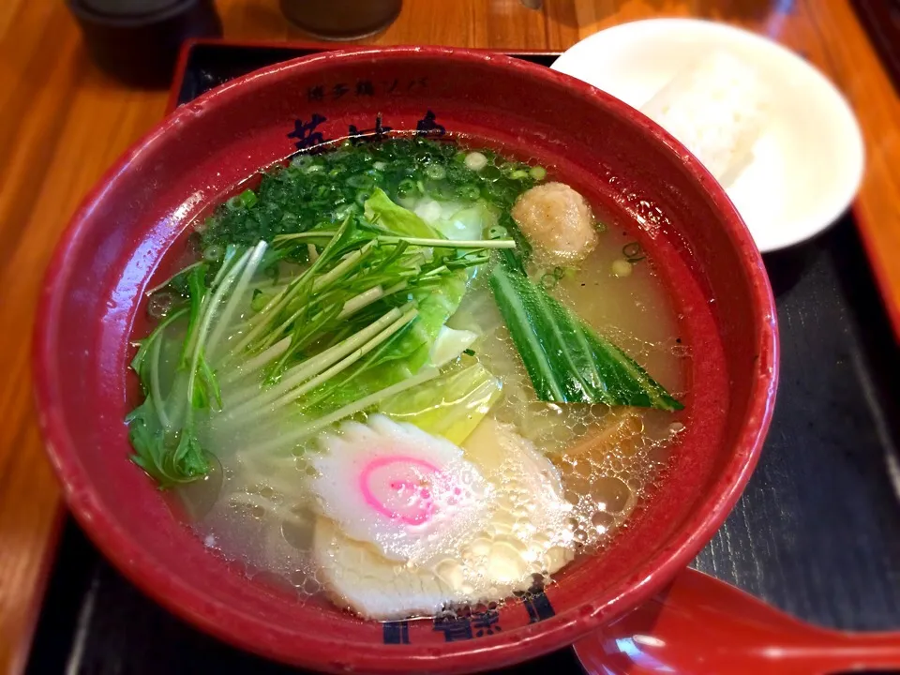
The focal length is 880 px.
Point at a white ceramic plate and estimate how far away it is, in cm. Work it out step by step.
Position in the image: (787, 142)
Edges: (613, 27), (855, 193)
Size in pixels = sqrt((855 - 613)^2 + (193 - 27)^2) = 293 px
Physical size: about 10.6 cm
Depth = focal length * physical size / size in pixels = 880 * 10.6 / 293 = 31.8 cm
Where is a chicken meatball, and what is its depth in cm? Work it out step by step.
Position in the image: (556, 222)
Edges: (524, 192), (589, 252)
Size in pixels = sqrt((589 - 524)^2 + (252 - 192)^2) = 88 px
Physical size: about 2.6 cm
Depth = focal length * physical size / size in pixels = 880 * 2.6 / 88 = 26.0 cm
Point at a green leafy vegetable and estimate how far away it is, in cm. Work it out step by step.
Position in the image: (570, 350)
Edges: (489, 280), (673, 410)
Size in pixels = sqrt((673 - 489)^2 + (410 - 280)^2) = 225 px
Physical size: about 6.2 cm
Depth = focal length * physical size / size in pixels = 880 * 6.2 / 225 = 24.2 cm
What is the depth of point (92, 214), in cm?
22.0
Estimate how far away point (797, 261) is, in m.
0.289
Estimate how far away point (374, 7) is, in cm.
34.0
